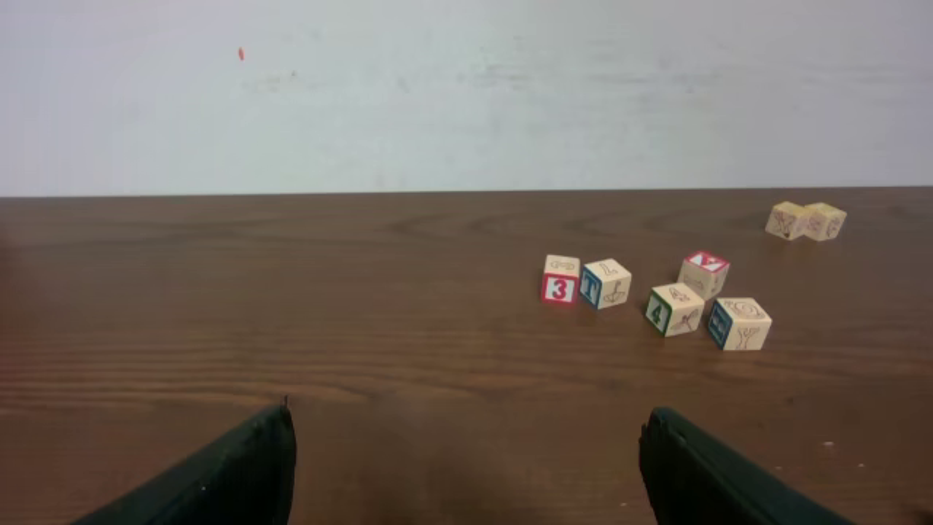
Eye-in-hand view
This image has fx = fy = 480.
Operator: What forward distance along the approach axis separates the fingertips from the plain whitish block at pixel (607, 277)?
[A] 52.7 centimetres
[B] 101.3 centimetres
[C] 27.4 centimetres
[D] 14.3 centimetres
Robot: C
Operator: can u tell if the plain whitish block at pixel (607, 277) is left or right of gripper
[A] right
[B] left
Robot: A
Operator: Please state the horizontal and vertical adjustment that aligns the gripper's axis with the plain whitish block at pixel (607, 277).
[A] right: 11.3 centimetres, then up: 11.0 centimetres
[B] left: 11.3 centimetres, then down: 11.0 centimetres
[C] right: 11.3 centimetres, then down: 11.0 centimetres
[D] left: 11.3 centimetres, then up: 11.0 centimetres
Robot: C
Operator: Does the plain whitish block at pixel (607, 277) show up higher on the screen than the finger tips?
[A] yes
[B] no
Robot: A
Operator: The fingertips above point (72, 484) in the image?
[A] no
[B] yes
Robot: B
